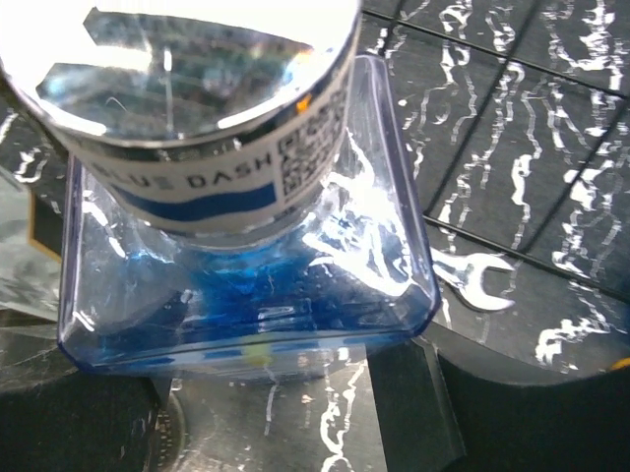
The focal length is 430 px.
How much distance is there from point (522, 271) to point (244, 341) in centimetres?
34.1

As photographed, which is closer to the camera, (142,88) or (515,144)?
(142,88)

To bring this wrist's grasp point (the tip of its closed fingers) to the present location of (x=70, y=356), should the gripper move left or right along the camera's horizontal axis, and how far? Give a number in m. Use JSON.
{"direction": "left", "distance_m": 0.028}

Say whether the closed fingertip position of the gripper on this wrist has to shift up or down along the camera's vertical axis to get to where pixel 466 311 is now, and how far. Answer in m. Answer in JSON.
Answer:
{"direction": "down", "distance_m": 0.039}

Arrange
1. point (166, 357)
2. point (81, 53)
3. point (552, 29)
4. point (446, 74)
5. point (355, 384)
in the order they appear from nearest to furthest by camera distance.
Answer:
point (81, 53), point (166, 357), point (355, 384), point (446, 74), point (552, 29)

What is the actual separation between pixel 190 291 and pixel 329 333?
26 millimetres

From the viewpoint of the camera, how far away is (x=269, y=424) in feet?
1.007

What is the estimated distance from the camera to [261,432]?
305 millimetres

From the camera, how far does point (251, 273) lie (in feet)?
0.250

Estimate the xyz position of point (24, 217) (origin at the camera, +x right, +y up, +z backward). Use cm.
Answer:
(-14.1, 0.9, -19.4)

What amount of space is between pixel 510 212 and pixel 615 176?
0.108m

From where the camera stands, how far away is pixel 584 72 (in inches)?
17.41

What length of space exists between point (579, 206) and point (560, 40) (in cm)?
18.6

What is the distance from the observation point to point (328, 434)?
0.309 m

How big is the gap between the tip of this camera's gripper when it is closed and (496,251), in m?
0.277

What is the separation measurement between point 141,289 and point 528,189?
0.388 meters

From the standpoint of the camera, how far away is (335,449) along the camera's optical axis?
1.003 ft

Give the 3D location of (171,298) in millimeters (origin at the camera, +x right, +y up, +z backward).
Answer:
(-27, -12, -77)

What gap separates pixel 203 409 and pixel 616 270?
0.352m

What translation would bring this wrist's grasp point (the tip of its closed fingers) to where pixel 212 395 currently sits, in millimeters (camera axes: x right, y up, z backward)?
(-62, -98, -161)

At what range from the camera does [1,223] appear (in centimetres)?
17.7

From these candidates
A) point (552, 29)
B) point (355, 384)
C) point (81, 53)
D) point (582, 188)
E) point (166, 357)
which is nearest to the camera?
point (81, 53)

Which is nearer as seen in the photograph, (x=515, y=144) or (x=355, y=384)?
(x=355, y=384)

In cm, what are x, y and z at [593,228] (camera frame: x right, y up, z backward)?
(23.6, 0.6, -38.3)

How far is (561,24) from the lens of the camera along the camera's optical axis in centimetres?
46.2

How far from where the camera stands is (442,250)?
1.196ft

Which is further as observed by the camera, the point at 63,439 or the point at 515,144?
the point at 515,144
